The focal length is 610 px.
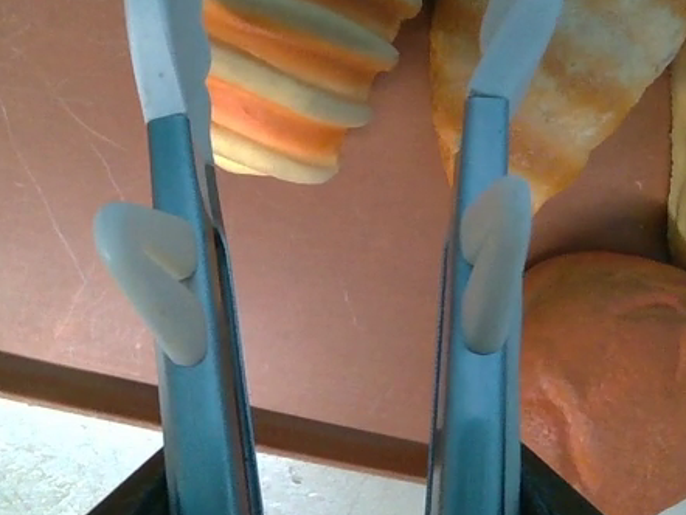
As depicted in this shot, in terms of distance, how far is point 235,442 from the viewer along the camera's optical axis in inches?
2.94

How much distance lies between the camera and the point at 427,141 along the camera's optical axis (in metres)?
0.195

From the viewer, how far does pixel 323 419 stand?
0.724ft

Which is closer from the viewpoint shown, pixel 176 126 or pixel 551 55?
pixel 176 126

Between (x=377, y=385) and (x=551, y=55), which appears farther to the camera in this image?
(x=377, y=385)

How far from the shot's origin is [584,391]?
0.580 ft

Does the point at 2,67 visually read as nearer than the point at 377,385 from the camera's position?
Yes

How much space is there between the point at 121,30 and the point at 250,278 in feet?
0.278

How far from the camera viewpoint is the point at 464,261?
0.077 meters

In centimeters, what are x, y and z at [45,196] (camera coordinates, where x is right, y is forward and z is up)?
(-9.2, 18.7, 1.9)

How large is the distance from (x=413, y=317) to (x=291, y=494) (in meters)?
0.085

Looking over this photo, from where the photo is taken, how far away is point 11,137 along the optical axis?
0.181 meters

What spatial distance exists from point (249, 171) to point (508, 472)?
11.6 centimetres

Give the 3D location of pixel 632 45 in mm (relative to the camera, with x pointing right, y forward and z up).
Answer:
(71, 150, 52)

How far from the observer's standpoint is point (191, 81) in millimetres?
94

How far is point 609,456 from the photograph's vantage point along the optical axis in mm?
180

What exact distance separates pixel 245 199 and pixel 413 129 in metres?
0.058
